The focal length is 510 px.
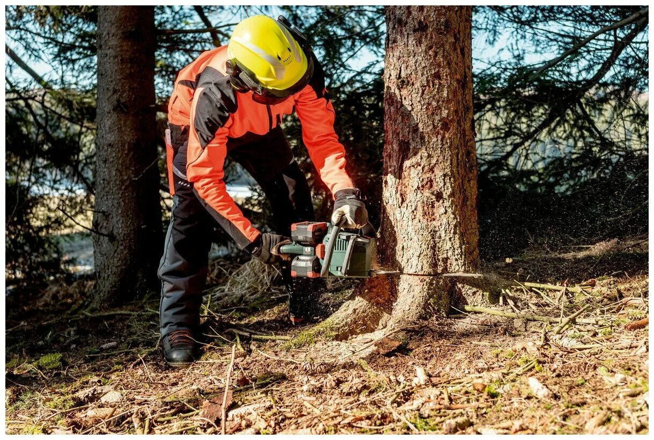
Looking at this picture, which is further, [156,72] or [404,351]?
[156,72]

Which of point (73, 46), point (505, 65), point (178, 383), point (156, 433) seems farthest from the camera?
point (73, 46)

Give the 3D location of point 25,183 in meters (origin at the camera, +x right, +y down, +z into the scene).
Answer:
(-3.53, -0.43, 5.97)

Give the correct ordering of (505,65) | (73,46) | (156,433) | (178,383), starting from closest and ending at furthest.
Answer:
(156,433), (178,383), (505,65), (73,46)

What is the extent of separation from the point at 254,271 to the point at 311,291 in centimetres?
96

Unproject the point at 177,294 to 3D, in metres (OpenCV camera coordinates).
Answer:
(-1.00, 0.50, 3.39)

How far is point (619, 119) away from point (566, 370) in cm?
275

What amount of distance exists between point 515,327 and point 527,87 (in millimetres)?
2186

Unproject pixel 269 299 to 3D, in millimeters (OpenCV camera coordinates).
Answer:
(-490, 678, 4363)

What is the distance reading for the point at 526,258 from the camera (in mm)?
4211

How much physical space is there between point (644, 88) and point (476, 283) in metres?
2.36

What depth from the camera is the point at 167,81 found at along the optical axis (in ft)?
19.0

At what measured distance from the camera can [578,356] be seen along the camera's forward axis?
8.27 feet

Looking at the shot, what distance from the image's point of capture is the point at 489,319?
10.2 ft

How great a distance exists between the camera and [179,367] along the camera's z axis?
3.18 meters

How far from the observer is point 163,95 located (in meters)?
5.76

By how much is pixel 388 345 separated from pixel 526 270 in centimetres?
158

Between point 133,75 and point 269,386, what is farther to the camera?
point 133,75

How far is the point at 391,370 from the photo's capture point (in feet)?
8.73

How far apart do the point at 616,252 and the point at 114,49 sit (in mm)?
4616

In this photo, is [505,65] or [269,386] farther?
[505,65]

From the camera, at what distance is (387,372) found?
8.70 ft

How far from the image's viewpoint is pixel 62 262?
6.33 metres
